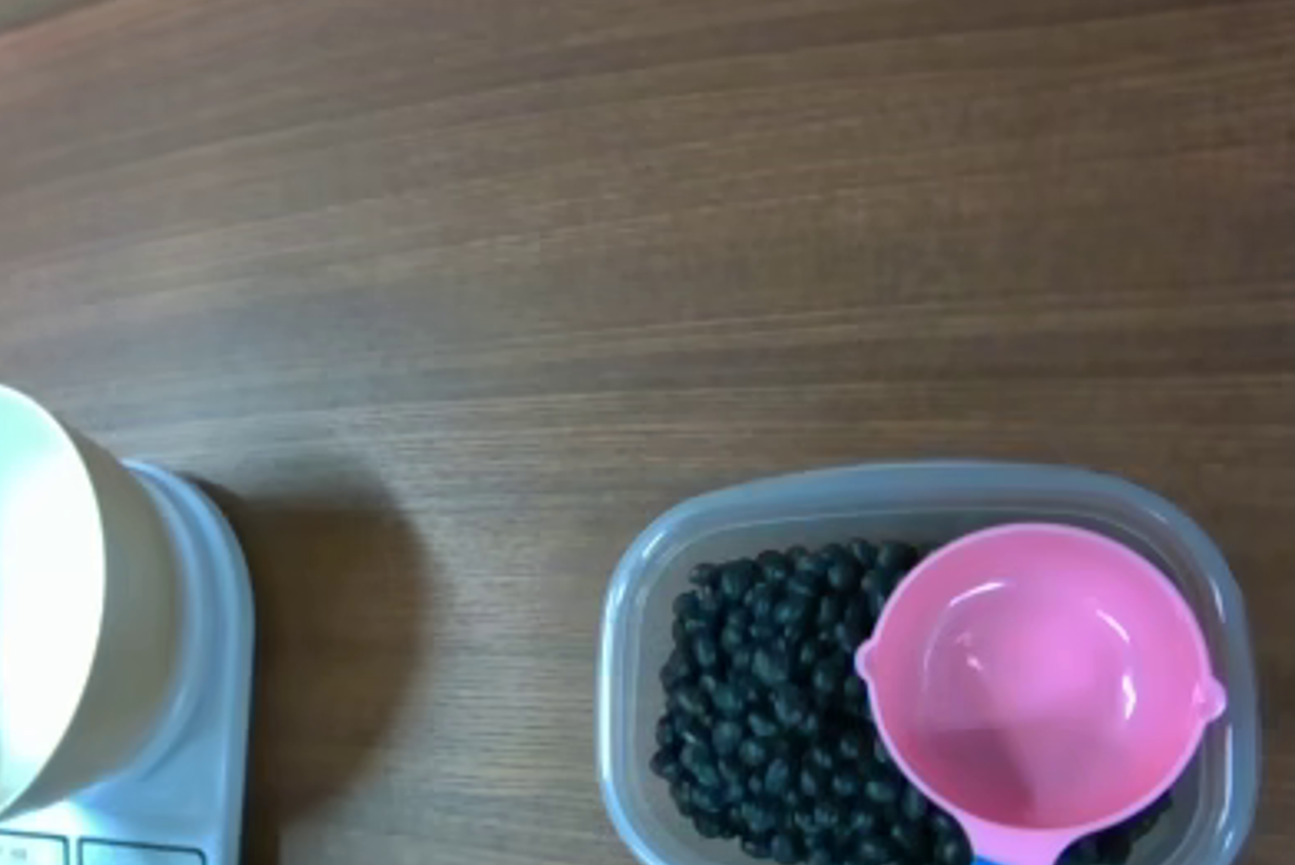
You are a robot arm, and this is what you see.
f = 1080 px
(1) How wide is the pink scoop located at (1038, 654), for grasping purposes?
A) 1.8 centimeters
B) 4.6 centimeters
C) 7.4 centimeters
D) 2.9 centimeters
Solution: C)
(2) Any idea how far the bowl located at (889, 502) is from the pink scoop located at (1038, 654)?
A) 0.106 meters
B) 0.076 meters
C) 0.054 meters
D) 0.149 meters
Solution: C)
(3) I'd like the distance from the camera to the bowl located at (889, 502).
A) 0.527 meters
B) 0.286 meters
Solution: B)
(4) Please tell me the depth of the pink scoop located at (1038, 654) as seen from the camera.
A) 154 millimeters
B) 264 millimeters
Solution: B)
